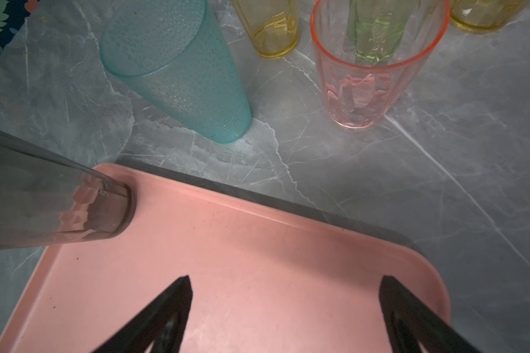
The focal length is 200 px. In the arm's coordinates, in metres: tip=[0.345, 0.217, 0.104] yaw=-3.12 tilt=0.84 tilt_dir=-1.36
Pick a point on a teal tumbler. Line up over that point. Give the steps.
Teal tumbler: at (164, 50)
Spot straight below the gripper: (302, 271)
Offset right in the picture: about -0.100 m
Offset up in the picture: about 0.165 m
Picture right, in the arm's axes = (cos(yaw), sin(yaw)) = (cos(-3.12), sin(-3.12)) = (-1.000, -0.022)
Picture up, in the arm's axes = (-sin(yaw), cos(yaw)) = (0.022, -1.000)
Move = offset right * picture right + offset up * picture up = -0.100 * (-1.000, -0.022) + 0.165 * (0.022, -1.000) = (0.104, -0.163) m
New position = tip + move = (0.345, 0.217) + (0.104, -0.163) = (0.449, 0.054) m
Length of the move = sqrt(0.104^2 + (-0.163)^2) = 0.193 m
Already lined up (within 0.02 m)? 0.193 >= 0.02, so no
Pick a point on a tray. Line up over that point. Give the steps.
Tray: at (285, 274)
Spot straight below the gripper: (302, 271)
Offset right in the picture: about -0.016 m
Offset up in the picture: about -0.003 m
Picture right, in the arm's axes = (cos(yaw), sin(yaw)) = (cos(-3.12), sin(-3.12)) = (-1.000, -0.022)
Picture up, in the arm's axes = (-sin(yaw), cos(yaw)) = (0.022, -1.000)
Move = offset right * picture right + offset up * picture up = -0.016 * (-1.000, -0.022) + (-0.003) * (0.022, -1.000) = (0.016, 0.003) m
New position = tip + move = (0.345, 0.217) + (0.016, 0.003) = (0.361, 0.220) m
Length of the move = sqrt(0.016^2 + 0.003^2) = 0.016 m
Already lined up (within 0.02 m)? 0.016 < 0.02, so yes
